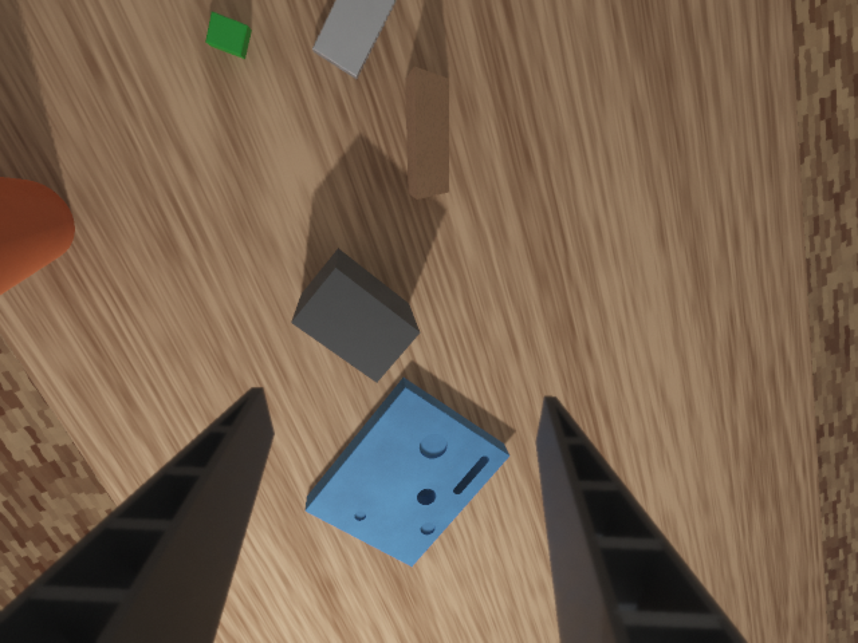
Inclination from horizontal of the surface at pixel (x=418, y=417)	0 degrees
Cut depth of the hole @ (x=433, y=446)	0.5 centimetres
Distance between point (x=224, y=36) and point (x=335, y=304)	18.9 centimetres
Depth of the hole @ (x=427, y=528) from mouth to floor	0.4 centimetres
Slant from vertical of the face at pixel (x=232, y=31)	90 degrees
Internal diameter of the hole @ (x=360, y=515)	1.1 centimetres
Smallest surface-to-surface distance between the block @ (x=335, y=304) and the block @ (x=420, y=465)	3.9 centimetres
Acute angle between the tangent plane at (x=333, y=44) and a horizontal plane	0 degrees
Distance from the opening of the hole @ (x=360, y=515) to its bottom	0.3 centimetres
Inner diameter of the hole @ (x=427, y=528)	1.4 centimetres
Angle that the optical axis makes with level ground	70 degrees
